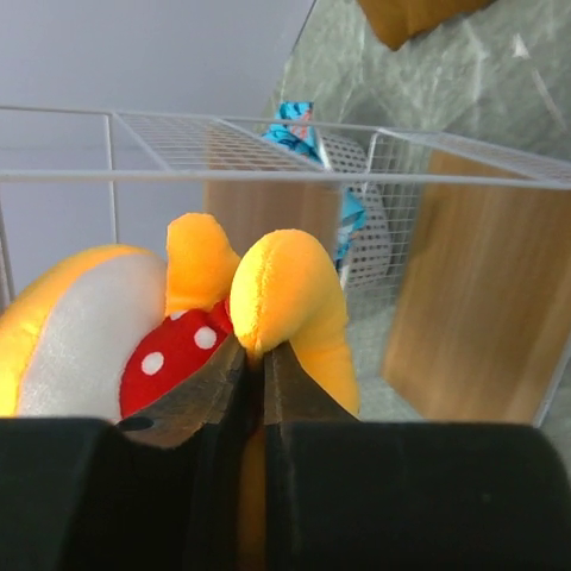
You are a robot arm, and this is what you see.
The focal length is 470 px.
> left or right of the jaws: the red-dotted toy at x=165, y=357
I'm going with left.
